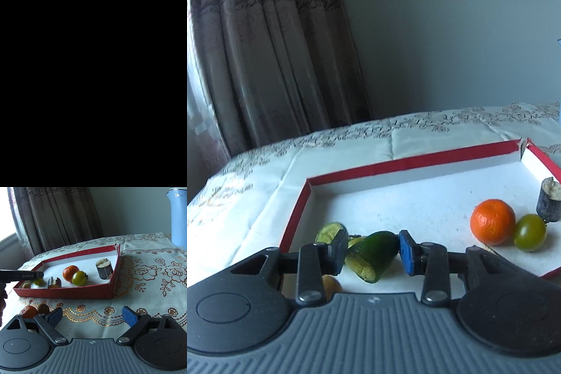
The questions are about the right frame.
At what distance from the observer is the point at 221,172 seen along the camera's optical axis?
0.490 m

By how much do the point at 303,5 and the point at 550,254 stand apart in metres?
1.215

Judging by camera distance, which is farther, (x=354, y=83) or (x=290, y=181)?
(x=354, y=83)

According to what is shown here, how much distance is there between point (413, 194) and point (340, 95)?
94.3 centimetres

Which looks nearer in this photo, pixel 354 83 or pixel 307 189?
pixel 307 189

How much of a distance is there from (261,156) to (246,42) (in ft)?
1.433

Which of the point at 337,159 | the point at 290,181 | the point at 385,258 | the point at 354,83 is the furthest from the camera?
the point at 354,83

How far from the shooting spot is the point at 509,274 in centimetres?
6.4

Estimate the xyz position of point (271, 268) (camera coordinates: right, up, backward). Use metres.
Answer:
(-0.042, -0.034, -0.077)

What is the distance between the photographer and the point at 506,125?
0.377 metres

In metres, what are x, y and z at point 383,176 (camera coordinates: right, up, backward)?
(0.012, 0.014, -0.279)

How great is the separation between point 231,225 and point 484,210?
34.4 centimetres

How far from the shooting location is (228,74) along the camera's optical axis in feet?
1.633

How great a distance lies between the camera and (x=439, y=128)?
41.6 centimetres

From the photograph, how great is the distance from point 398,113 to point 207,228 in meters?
1.090

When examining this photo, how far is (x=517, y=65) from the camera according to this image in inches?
27.72

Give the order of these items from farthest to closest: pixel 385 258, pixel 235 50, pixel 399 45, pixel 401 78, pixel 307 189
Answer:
pixel 401 78, pixel 399 45, pixel 235 50, pixel 307 189, pixel 385 258

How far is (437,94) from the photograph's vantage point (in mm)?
998

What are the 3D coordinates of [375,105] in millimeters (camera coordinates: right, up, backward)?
(9, 474, -1197)

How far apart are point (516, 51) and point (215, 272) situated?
1208mm

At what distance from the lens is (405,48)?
0.917m

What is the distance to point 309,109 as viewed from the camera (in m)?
0.826

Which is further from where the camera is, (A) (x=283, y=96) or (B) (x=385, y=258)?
(A) (x=283, y=96)
